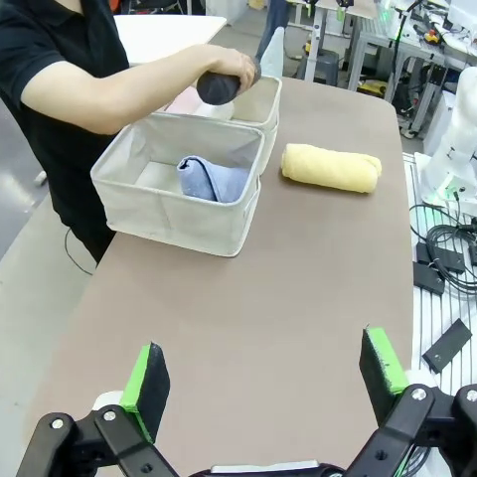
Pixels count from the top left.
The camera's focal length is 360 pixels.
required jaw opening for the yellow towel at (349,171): 3 in.
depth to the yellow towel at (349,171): 29 in.
